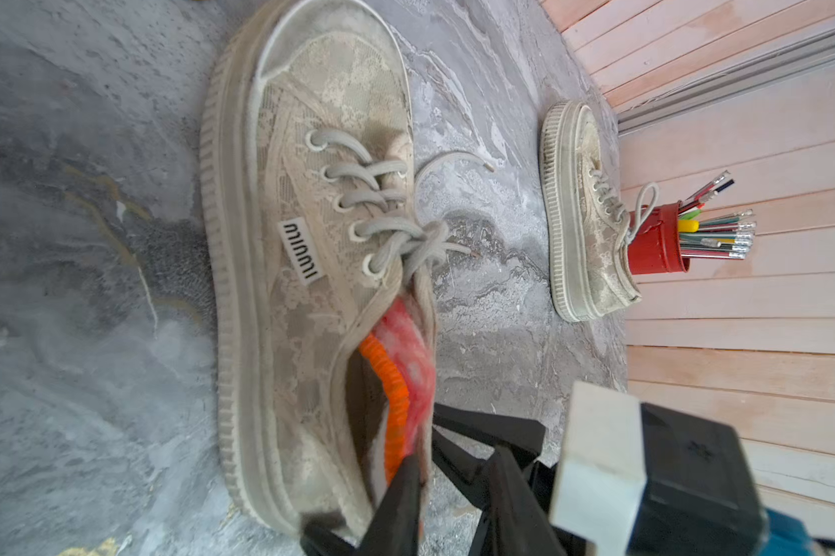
To be in line with the beige sneaker at (320, 246), the fingertips should slide 6 cm to the left.
The approach-axis offset between the TCP and the shoe at (590, 231) is 29 cm.
Measured sideways from the fingers, the position of the shoe at (590, 231) is 15 cm to the right.
Relative to the camera, the beige sneaker at (320, 246) sits at a depth of 14 cm.
